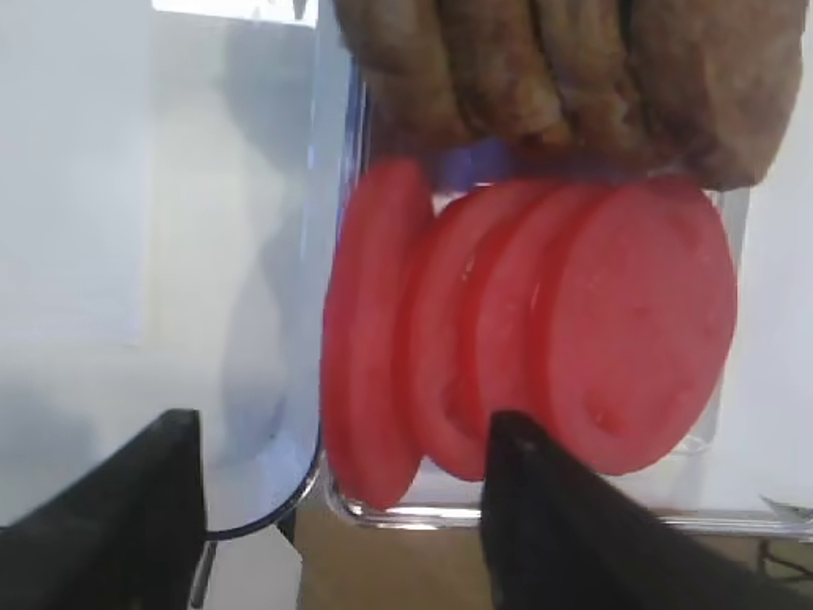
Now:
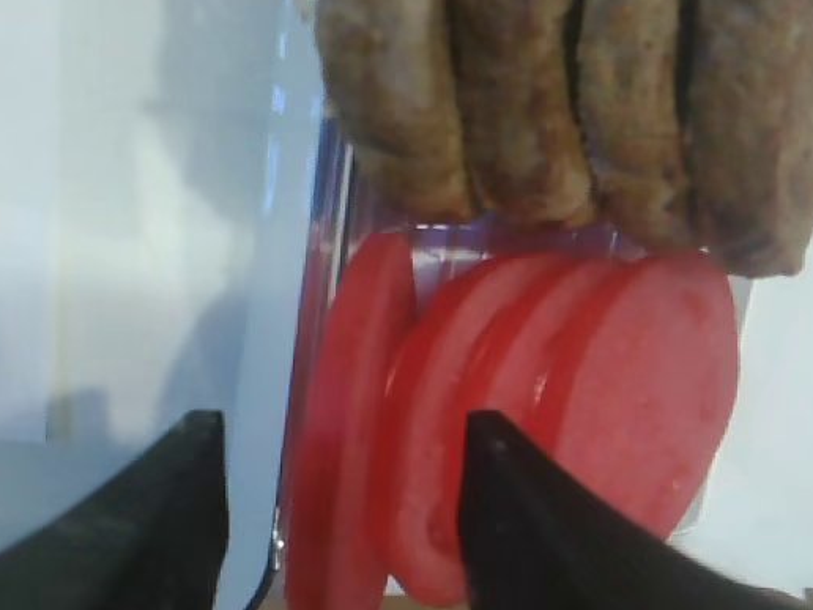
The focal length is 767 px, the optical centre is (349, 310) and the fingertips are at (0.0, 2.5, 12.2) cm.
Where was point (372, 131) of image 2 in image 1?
[373, 56]
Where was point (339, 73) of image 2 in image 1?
[345, 12]
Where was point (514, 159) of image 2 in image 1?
[489, 79]
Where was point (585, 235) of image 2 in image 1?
[574, 162]
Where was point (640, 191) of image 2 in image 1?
[599, 105]
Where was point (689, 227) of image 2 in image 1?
[648, 138]
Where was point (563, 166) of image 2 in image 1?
[530, 84]
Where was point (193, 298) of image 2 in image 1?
[256, 231]
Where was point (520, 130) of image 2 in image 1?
[491, 54]
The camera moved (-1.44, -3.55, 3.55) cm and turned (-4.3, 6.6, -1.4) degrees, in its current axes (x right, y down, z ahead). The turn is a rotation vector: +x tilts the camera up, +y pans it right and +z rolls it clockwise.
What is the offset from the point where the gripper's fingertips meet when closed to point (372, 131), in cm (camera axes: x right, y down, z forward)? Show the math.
Same point in image 1: (373, 56)
Lens distortion: small
Without the rotation = (373, 56) rotated by (4.3, -6.6, 1.4) degrees = (291, -11)
Disparity in y = -11 - 131 = -142 px
Pixels from centre = -11 - 310 = -321 px
Depth = (focal length * move down - pixels from centre * move ahead) / disparity = (767 * (-3.55) - (-321) * 3.55) / (-142) = (-2722.85 - (-1139.55)) / (-142) = -1583.3 / (-142) = 11.2 cm
Right of the camera = (x - centre x) * depth / focal length = (372 - 349) * 11.2 / 767 = 0.3 cm
Down from the camera = (y - centre y) * depth / focal length = (131 - 310) * 11.2 / 767 = -2.6 cm
From the fingertips = (right, down, depth) - fingertips = (0.3, -2.6, 11.2) - (0.0, 2.5, 12.2) = (0.3, -5.1, -1.0) cm
Between the fingers? no
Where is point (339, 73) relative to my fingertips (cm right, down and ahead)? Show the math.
Same point in image 1: (345, 12)
Lens distortion: small
Without the rotation = (345, 12) rotated by (4.3, -6.6, 1.4) degrees = (263, -60)
Disparity in y = -60 - 73 = -133 px
Pixels from centre = -60 - 310 = -370 px
Depth = (focal length * move down - pixels from centre * move ahead) / disparity = (767 * (-3.55) - (-370) * 3.55) / (-133) = (-2722.85 - (-1313.5)) / (-133) = -1409.35 / (-133) = 10.6 cm
Right of the camera = (x - centre x) * depth / focal length = (339 - 349) * 10.6 / 767 = -0.1 cm
Down from the camera = (y - centre y) * depth / focal length = (73 - 310) * 10.6 / 767 = -3.3 cm
From the fingertips = (right, down, depth) - fingertips = (-0.1, -3.3, 10.6) - (0.0, 2.5, 12.2) = (-0.1, -5.8, -1.6) cm
Between the fingers? no
